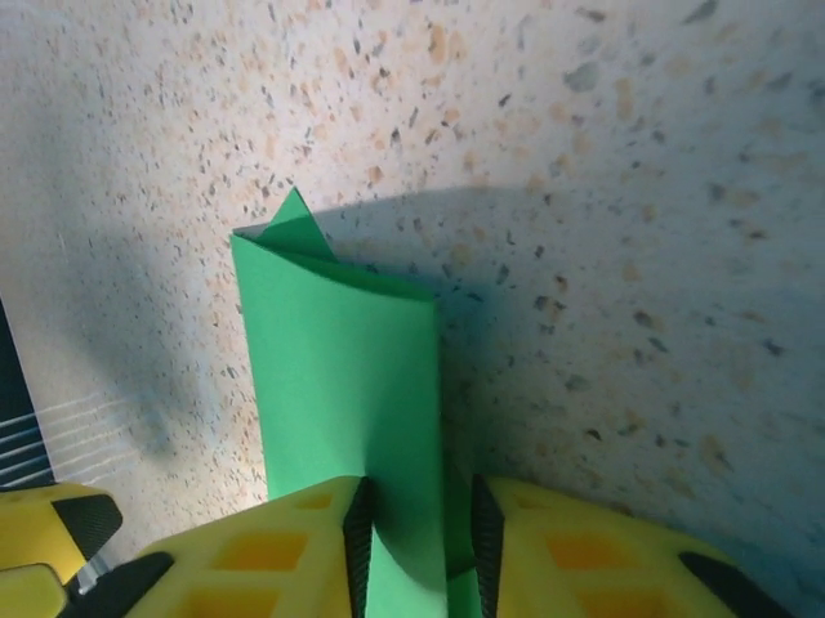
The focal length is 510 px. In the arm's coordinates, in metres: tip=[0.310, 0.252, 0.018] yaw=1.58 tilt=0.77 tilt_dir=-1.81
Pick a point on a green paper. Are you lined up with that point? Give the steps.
Green paper: pixel (342, 337)
Where the gripper would land if lowered straight down: (421, 501)
Gap right in the image ≈ -0.020 m
Gap up in the image ≈ 0.028 m
Image right, in the arm's axes = (cos(yaw), sin(yaw)) = (cos(1.58), sin(1.58)) = (-0.009, 1.000)
Image up, in the arm's axes = (-sin(yaw), cos(yaw)) = (-1.000, -0.009)
Move = gap right × image right + gap up × image up = -0.020 × (-0.009, 1.000) + 0.028 × (-1.000, -0.009) = (-0.028, -0.020) m
Target = tip + move = (0.310, 0.252) + (-0.028, -0.020) = (0.282, 0.232) m
Length of the move = √((-0.028)² + (-0.020)²) = 0.034 m
Lined up (within 0.02 m)? 0.034 ≥ 0.02, so no
